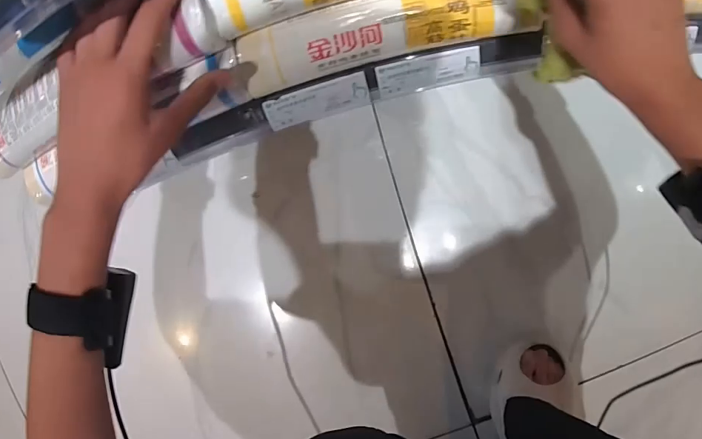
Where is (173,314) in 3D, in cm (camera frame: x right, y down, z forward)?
(-25.8, 11.9, 60.2)

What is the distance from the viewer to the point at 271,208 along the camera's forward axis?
0.584m

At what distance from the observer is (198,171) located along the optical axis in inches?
22.84

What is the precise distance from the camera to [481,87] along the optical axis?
0.561 m

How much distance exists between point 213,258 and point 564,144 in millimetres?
488

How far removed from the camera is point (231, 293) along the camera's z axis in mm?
592

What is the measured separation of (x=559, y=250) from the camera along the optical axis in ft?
1.856

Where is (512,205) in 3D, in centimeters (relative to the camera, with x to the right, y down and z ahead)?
(20.7, -2.0, 56.2)

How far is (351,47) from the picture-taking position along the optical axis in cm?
33.7

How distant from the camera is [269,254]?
58.7cm

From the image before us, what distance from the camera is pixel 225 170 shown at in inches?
22.95

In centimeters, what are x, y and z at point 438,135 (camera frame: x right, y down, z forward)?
(10.8, -10.8, 56.8)

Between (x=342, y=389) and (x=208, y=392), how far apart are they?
20.0 centimetres

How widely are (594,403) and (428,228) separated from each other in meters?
0.378

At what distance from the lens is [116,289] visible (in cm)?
28.8
